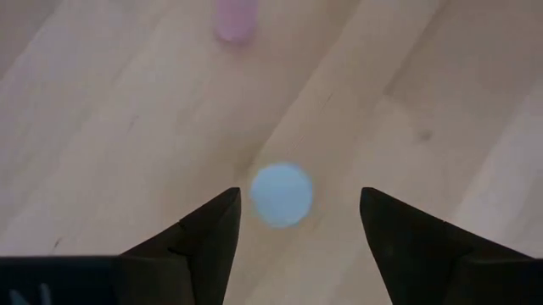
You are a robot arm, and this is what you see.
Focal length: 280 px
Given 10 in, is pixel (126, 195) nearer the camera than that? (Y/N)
Y
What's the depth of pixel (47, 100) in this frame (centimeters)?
15.4 cm
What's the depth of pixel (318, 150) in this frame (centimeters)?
18.1 cm
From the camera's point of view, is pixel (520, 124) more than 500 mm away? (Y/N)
N
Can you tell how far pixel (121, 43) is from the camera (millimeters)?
160 mm
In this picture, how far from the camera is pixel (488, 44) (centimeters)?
19.9 cm
